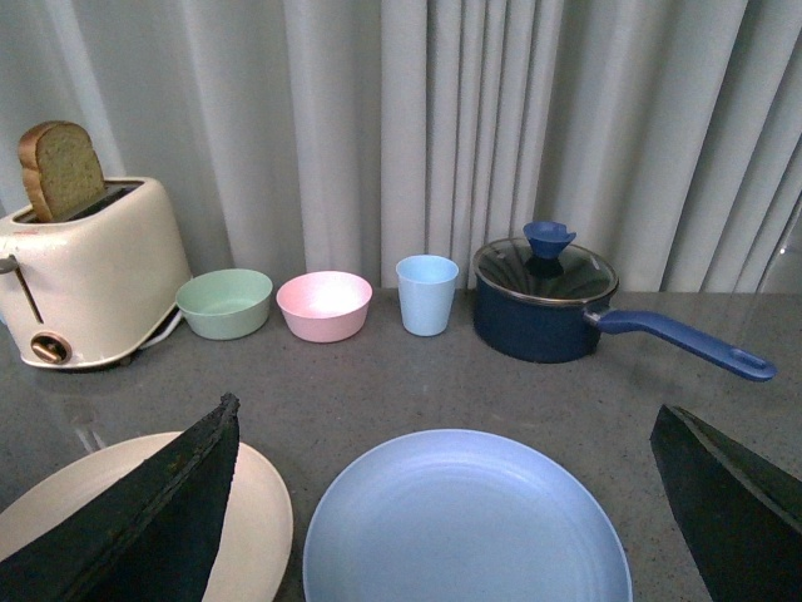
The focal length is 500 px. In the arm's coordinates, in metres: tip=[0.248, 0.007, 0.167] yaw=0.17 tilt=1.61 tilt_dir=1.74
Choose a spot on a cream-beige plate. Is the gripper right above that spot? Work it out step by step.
Cream-beige plate: pixel (248, 567)
Where the gripper would land: below the picture
Gap right in the picture ~ -0.123 m
Gap up in the picture ~ 0.143 m
Picture right, in the arm's axes = (cos(yaw), sin(yaw)) = (cos(0.17), sin(0.17)) = (0.986, 0.169)
Picture up, in the arm's axes = (-sin(yaw), cos(yaw)) = (-0.169, 0.986)
Move = gap right * picture right + gap up * picture up = -0.123 * (0.986, 0.169) + 0.143 * (-0.169, 0.986) = (-0.145, 0.120) m
New position = tip + move = (0.248, 0.007) + (-0.145, 0.120) = (0.103, 0.127) m
Length of the move = sqrt((-0.145)**2 + 0.120**2) = 0.188 m
Lined up (within 0.02 m)? 0.188 >= 0.02, so no
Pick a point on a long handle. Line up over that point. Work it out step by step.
Long handle: pixel (736, 360)
Where the gripper would land: below the picture
Gap right in the picture ~ 0.274 m
Gap up in the picture ~ 0.278 m
Picture right, in the arm's axes = (cos(yaw), sin(yaw)) = (cos(0.17), sin(0.17)) = (0.986, 0.169)
Picture up, in the arm's axes = (-sin(yaw), cos(yaw)) = (-0.169, 0.986)
Move = gap right * picture right + gap up * picture up = 0.274 * (0.986, 0.169) + 0.278 * (-0.169, 0.986) = (0.223, 0.320) m
New position = tip + move = (0.248, 0.007) + (0.223, 0.320) = (0.471, 0.327) m
Length of the move = sqrt(0.223**2 + 0.320**2) = 0.390 m
Lined up to begin with (within 0.02 m)? 0.390 >= 0.02, so no
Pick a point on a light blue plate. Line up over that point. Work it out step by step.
Light blue plate: pixel (441, 514)
Where the gripper would land: below the picture
Gap right in the picture ~ 0.017 m
Gap up in the picture ~ 0.192 m
Picture right, in the arm's axes = (cos(yaw), sin(yaw)) = (cos(0.17), sin(0.17)) = (0.986, 0.169)
Picture up, in the arm's axes = (-sin(yaw), cos(yaw)) = (-0.169, 0.986)
Move = gap right * picture right + gap up * picture up = 0.017 * (0.986, 0.169) + 0.192 * (-0.169, 0.986) = (-0.016, 0.192) m
New position = tip + move = (0.248, 0.007) + (-0.016, 0.192) = (0.232, 0.199) m
Length of the move = sqrt((-0.016)**2 + 0.192**2) = 0.193 m
Lined up to begin with (within 0.02 m)? 0.193 >= 0.02, so no
